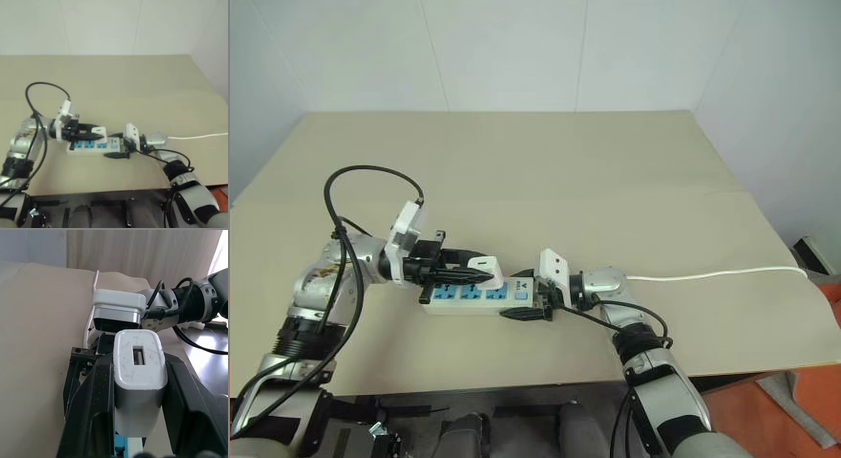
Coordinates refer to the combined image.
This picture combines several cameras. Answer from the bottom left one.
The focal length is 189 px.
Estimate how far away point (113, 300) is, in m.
0.161
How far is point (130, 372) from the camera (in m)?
0.078
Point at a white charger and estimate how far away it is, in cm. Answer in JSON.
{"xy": [138, 368], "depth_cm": 8.0}
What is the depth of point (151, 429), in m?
0.094
